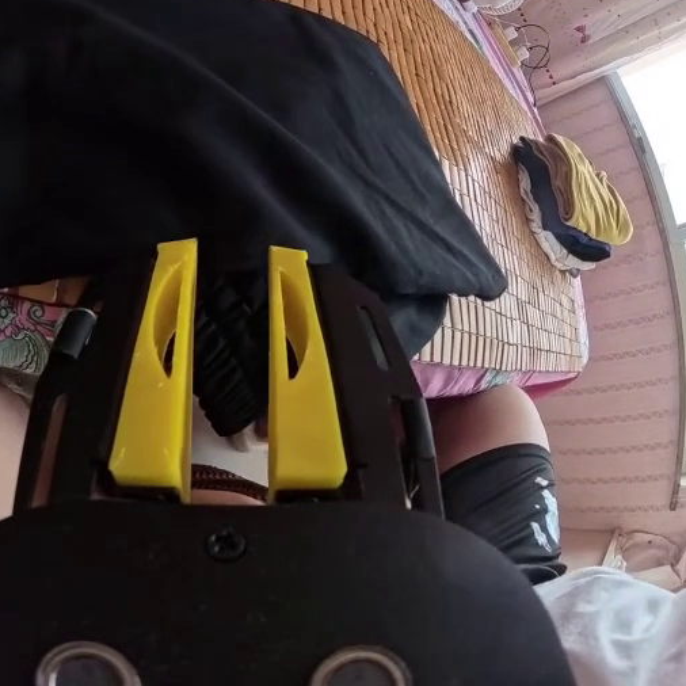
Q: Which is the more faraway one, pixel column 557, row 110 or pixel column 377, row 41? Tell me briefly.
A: Pixel column 557, row 110.
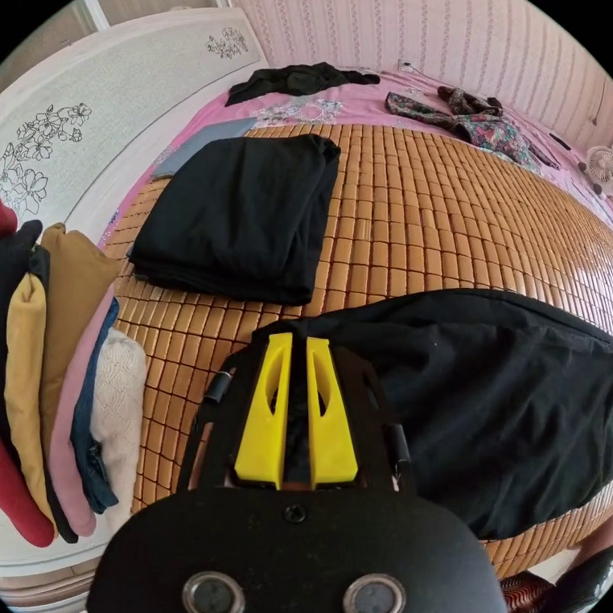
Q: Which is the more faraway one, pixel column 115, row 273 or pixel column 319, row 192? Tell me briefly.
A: Pixel column 319, row 192.
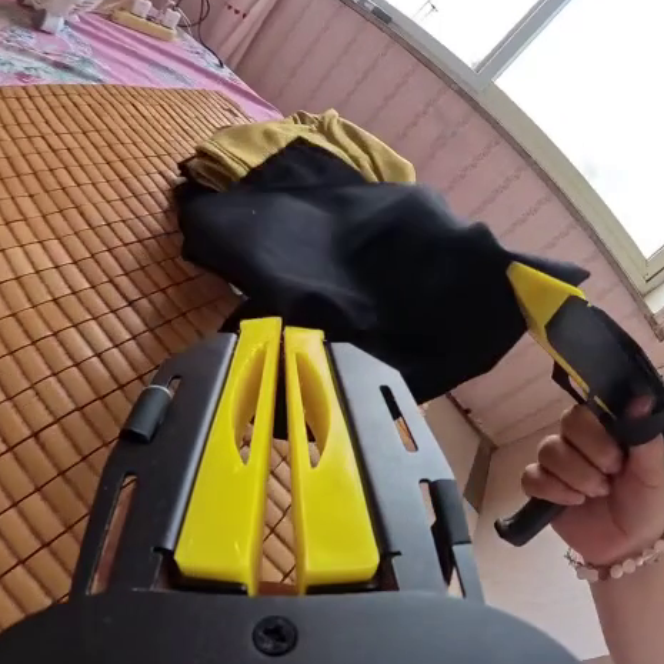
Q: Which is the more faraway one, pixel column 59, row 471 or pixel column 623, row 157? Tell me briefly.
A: Pixel column 623, row 157.
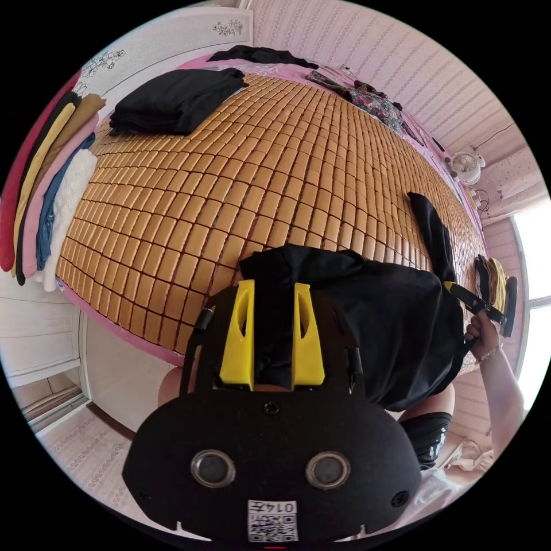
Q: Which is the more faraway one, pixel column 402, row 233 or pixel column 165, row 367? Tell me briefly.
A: Pixel column 165, row 367.
